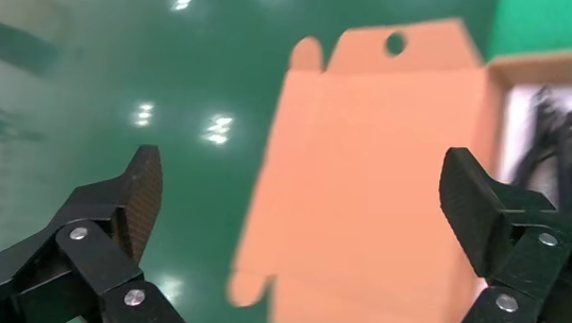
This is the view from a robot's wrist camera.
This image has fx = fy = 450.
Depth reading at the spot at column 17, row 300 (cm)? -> Approximately 9.5 cm.
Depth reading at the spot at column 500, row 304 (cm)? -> Approximately 9.0 cm.
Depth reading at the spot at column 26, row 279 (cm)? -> Approximately 9.8 cm.
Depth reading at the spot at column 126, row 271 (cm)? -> Approximately 9.4 cm.
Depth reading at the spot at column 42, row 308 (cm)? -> Approximately 10.1 cm.
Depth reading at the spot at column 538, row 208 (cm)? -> Approximately 12.5 cm.
